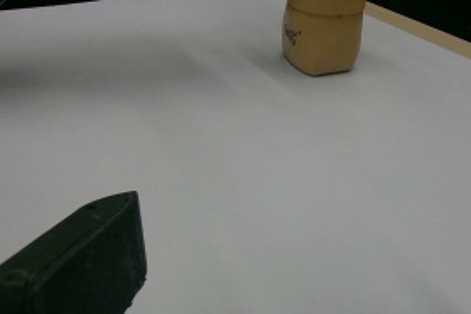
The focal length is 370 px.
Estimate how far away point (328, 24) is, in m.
0.322
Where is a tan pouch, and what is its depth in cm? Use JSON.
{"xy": [323, 24], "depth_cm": 32.2}
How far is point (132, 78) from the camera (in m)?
0.340
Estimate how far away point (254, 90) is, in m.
0.331
